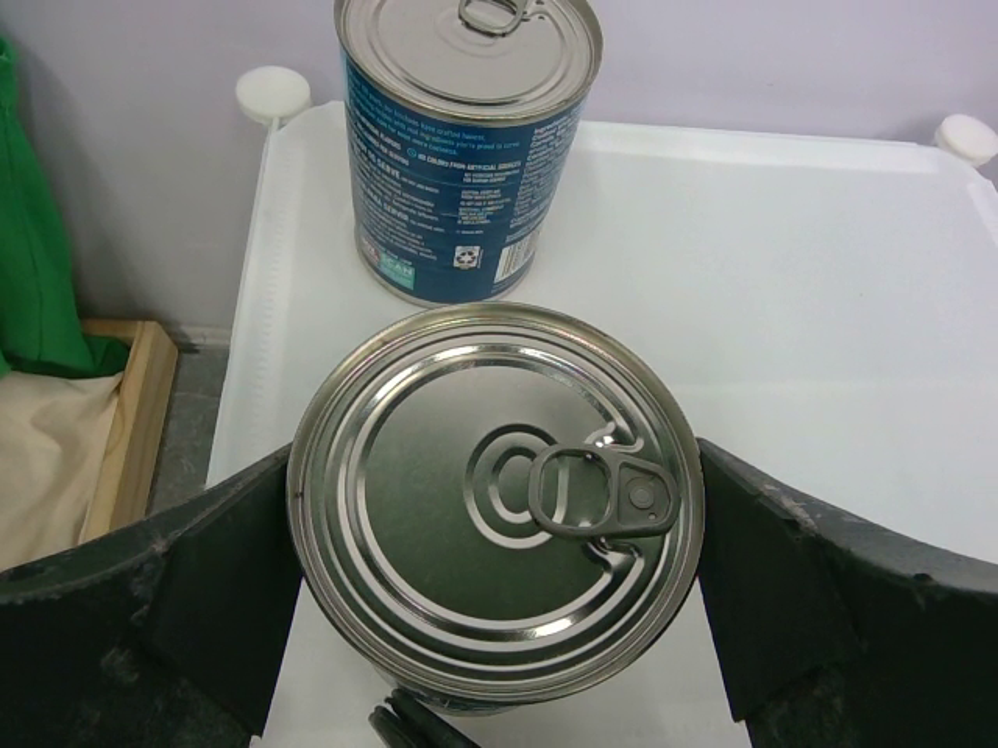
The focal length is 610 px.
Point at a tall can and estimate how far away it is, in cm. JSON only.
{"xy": [465, 89], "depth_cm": 18.6}
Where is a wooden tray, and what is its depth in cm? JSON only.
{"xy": [119, 502], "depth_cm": 46.0}
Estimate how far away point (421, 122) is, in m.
0.181
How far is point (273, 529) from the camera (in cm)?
11.6
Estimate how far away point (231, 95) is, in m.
0.353
